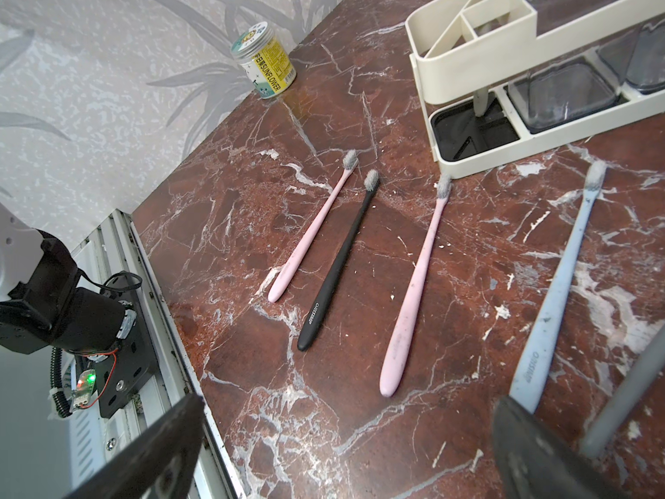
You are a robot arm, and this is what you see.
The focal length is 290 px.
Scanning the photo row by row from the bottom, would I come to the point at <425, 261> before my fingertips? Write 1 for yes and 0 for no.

0

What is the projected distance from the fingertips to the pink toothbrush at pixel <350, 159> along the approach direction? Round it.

0.28 m

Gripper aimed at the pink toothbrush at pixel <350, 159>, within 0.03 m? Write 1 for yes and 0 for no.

1

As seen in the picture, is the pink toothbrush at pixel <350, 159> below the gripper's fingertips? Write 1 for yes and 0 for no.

0

